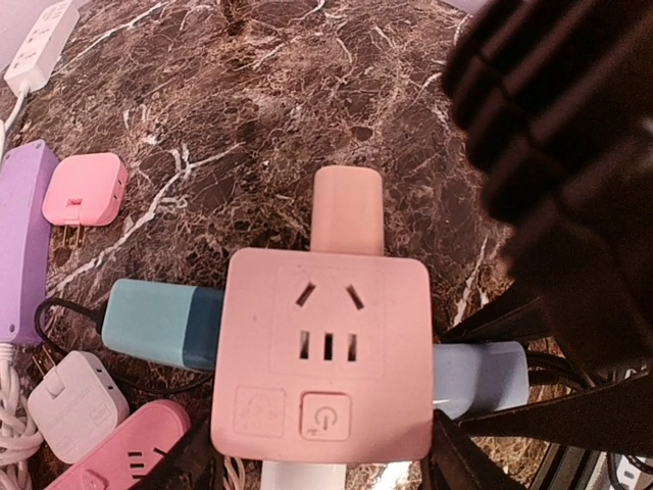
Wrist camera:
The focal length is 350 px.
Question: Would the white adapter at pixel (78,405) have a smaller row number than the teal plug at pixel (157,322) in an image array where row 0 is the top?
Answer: No.

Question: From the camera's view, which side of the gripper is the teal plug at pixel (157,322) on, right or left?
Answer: Left.

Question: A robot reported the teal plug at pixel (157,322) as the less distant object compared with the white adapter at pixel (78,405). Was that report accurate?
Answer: Yes.

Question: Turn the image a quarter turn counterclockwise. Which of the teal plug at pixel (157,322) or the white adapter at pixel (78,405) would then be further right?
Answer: The white adapter.

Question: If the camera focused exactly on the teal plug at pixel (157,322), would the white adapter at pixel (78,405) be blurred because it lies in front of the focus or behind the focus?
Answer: Behind the focus.

